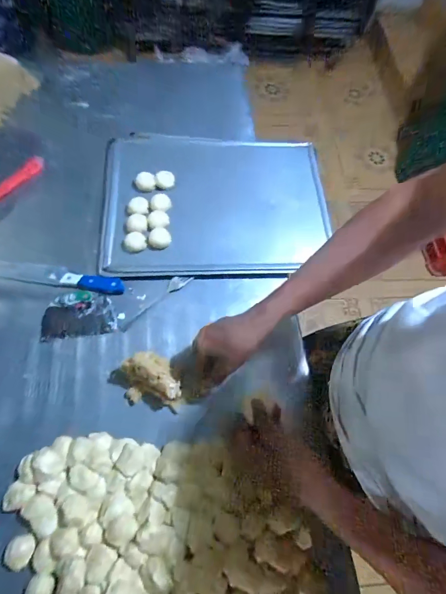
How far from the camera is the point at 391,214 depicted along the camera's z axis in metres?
0.36

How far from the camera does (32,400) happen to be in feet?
1.66

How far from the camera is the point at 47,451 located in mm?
451

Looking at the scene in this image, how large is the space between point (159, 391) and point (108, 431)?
104 millimetres

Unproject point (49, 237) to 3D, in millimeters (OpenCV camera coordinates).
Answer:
(-383, -132, 689)

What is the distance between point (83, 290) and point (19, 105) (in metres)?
0.47

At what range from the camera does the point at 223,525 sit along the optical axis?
16.73 inches

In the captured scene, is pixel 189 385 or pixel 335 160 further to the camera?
pixel 335 160

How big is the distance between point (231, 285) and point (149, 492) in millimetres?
365

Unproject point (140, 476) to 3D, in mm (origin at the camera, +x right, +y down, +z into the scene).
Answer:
(-118, 258, 446)

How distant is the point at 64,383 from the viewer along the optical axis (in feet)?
1.72

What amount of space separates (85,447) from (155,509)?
0.14m

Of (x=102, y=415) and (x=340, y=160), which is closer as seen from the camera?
(x=102, y=415)

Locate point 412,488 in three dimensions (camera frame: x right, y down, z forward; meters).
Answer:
(0.192, 0.194, 0.316)

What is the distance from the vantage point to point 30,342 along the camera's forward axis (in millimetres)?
535

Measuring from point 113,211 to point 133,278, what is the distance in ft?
0.49

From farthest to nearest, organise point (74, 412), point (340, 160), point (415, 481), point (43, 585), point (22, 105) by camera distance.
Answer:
point (340, 160)
point (22, 105)
point (74, 412)
point (43, 585)
point (415, 481)

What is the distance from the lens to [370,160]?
1963 millimetres

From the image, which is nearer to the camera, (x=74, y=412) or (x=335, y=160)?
(x=74, y=412)

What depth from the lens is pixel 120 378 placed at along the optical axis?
51.0cm

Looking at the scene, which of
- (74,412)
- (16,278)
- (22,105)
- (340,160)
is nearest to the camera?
(74,412)

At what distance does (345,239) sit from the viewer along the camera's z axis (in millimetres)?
391

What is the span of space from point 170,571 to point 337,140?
1.83 metres
